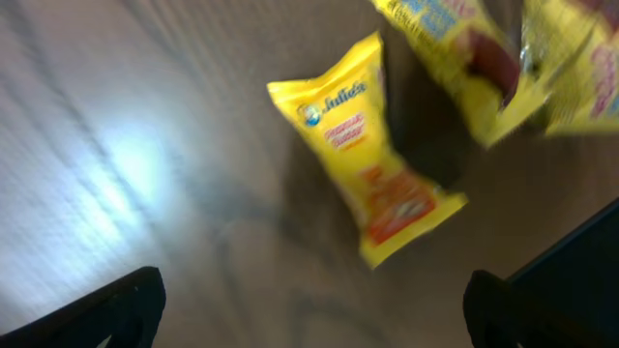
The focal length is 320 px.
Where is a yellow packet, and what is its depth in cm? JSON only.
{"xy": [332, 105], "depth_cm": 16.1}
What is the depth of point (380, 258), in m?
0.192
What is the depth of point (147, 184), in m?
0.180
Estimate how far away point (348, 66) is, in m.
0.160
